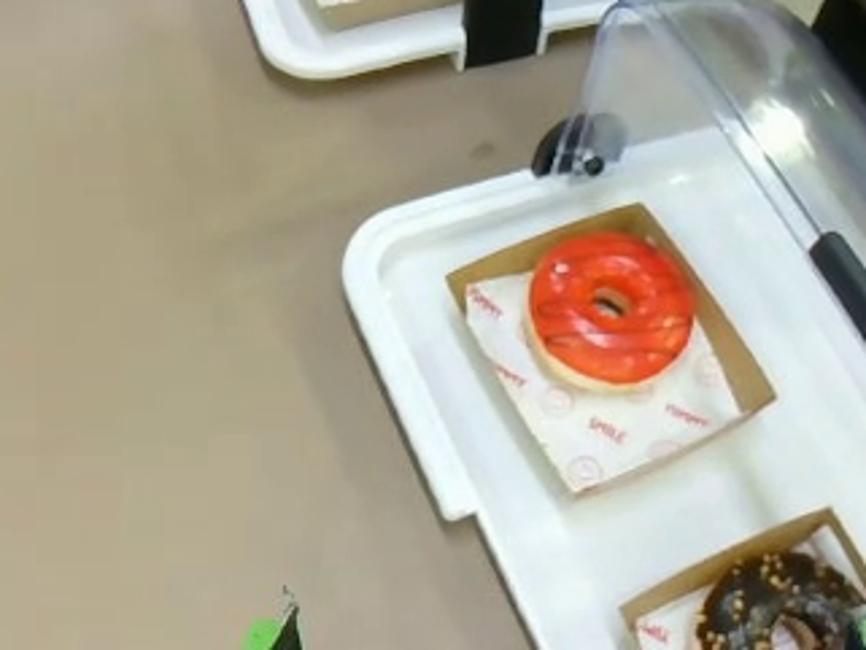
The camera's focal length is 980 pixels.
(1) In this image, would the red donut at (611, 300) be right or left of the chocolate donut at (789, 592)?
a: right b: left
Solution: b
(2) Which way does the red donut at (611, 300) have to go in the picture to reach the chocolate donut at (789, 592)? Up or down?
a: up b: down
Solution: b
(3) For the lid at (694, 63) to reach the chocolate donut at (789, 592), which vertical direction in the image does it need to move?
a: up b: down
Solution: b
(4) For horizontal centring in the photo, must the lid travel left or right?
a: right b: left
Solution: b
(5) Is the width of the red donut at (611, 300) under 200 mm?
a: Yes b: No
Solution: a
